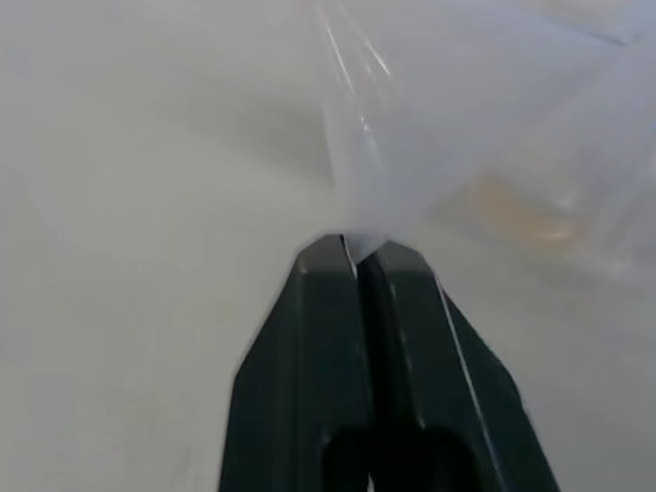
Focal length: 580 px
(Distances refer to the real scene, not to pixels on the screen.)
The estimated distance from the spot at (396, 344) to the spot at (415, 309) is 0.2 inches.
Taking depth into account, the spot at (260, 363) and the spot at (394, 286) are 0.8 inches apart.
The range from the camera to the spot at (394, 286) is 2.8 inches.
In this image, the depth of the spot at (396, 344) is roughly 2.6 inches.
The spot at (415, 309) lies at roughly 2.7 inches from the camera.
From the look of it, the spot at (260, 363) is 2.5 inches from the camera.
